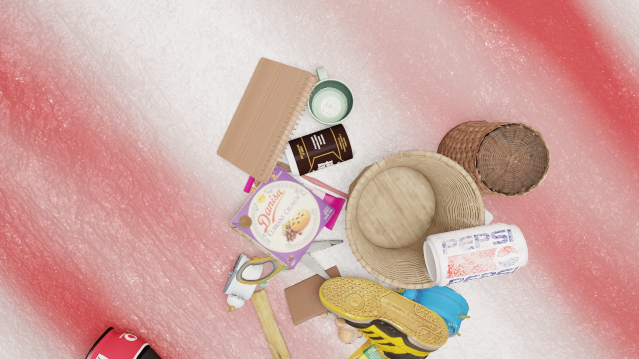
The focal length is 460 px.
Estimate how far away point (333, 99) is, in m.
0.82
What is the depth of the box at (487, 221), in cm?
91.0
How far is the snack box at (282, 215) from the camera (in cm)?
87.0
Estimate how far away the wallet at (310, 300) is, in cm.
91.0
